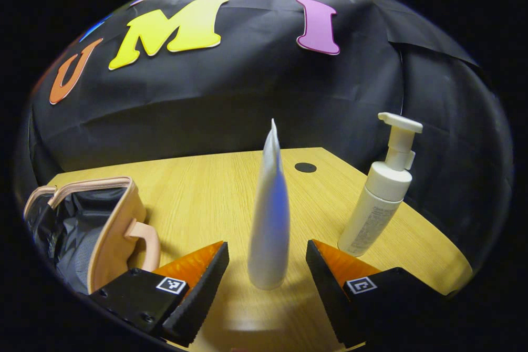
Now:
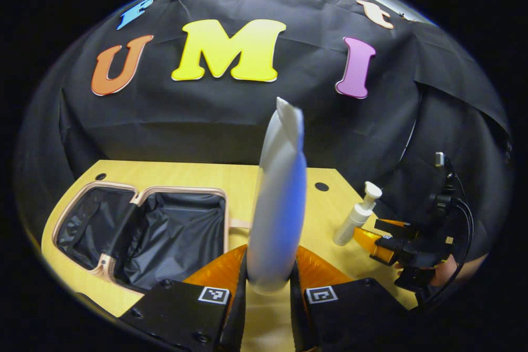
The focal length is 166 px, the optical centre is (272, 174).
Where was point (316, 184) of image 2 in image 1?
[297, 165]
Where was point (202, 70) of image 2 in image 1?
[137, 52]
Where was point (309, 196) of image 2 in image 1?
[290, 181]
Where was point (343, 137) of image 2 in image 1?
[322, 103]
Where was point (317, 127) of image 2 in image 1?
[283, 92]
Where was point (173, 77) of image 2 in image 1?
[110, 67]
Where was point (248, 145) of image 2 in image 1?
[196, 128]
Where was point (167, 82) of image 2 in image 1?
[105, 74]
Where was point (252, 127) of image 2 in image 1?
[196, 100]
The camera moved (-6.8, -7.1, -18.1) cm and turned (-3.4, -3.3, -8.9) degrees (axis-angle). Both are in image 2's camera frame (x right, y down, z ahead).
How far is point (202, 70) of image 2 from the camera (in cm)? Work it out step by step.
In image 1: (137, 52)
Lens distortion: too large to triangulate
Depth by eye: about 37.4 cm
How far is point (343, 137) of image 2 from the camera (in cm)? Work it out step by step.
In image 1: (322, 103)
Lens distortion: too large to triangulate
Depth by eye: about 58.4 cm
